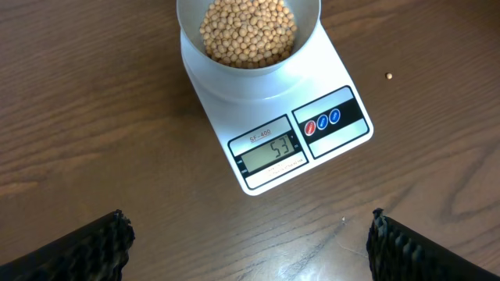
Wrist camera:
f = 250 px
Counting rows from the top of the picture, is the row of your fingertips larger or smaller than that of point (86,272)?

Smaller.

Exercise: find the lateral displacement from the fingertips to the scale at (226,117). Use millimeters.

Left 26 millimetres.

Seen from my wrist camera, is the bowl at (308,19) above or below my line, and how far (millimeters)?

Up 71 millimetres.

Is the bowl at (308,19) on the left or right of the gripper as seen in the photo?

Right.

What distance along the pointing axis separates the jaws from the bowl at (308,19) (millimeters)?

182 millimetres.

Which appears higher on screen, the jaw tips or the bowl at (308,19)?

The bowl at (308,19).

